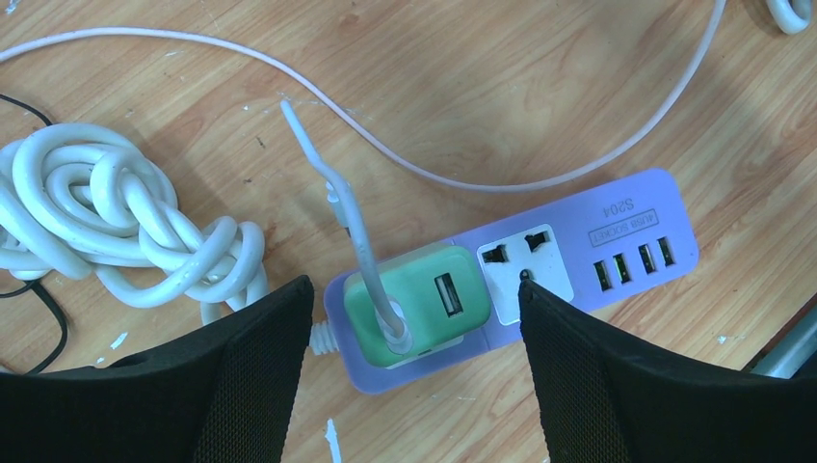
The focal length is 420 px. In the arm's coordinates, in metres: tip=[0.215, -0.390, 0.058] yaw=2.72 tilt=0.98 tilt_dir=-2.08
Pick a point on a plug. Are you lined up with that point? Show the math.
Plug: at (433, 277)
Spot straight below the gripper: (413, 287)
Offset right in the picture ≈ 0.002 m
Offset up in the picture ≈ 0.004 m
Picture right, in the arm's axes = (cos(yaw), sin(yaw)) = (cos(2.72), sin(2.72)) = (-0.912, 0.409)
Picture up, in the arm's axes = (-sin(yaw), cos(yaw)) = (-0.409, -0.912)
Move = offset right × picture right + offset up × picture up = 0.002 × (-0.912, 0.409) + 0.004 × (-0.409, -0.912) = (-0.003, -0.003) m
New position = tip + move = (0.215, -0.390) + (-0.003, -0.003) = (0.212, -0.393) m
Distance to move = √((-0.003)² + (-0.003)²) = 0.004 m
Lined up (within 0.02 m)? 0.004 < 0.02, so yes
